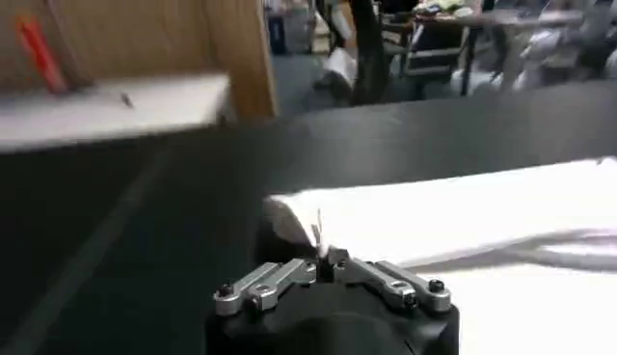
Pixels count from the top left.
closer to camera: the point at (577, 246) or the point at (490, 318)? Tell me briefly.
Going with the point at (490, 318).

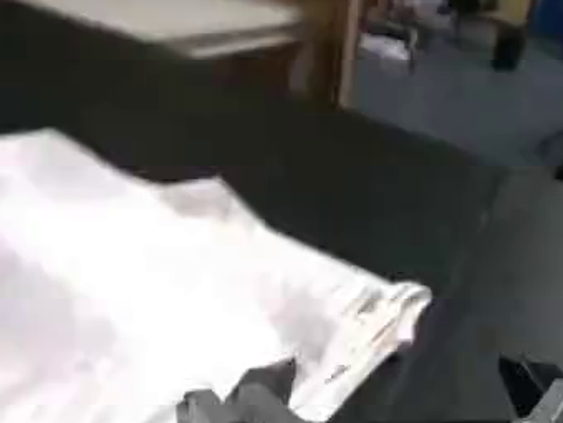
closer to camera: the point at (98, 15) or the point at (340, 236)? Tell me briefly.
Going with the point at (340, 236).

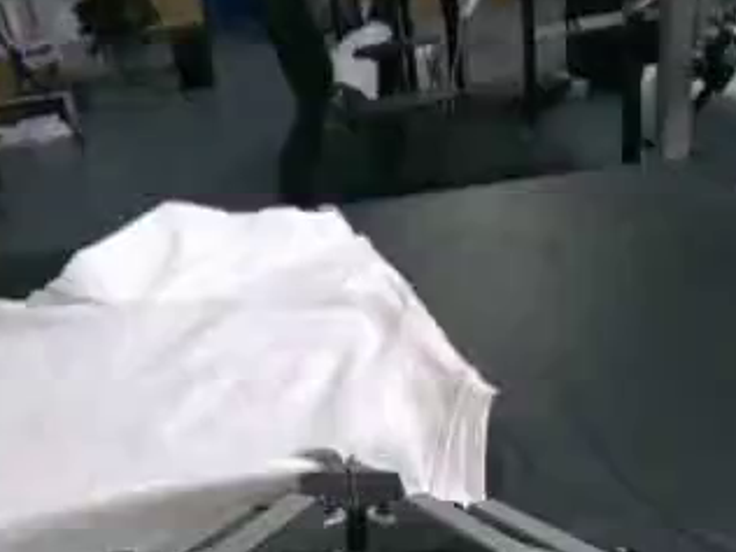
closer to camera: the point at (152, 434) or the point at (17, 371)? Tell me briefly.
Going with the point at (152, 434).

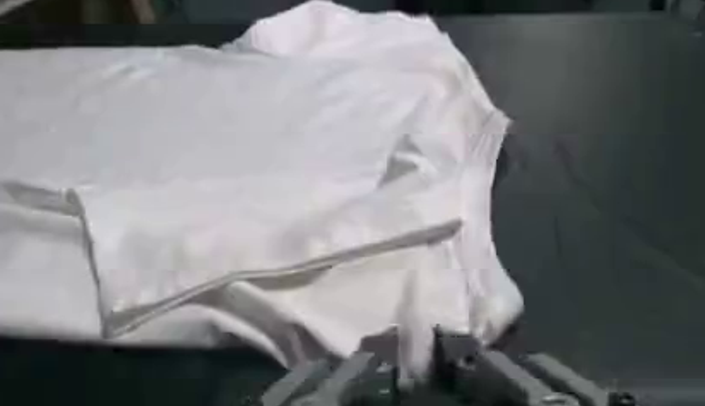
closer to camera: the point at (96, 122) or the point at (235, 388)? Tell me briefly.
Going with the point at (235, 388).

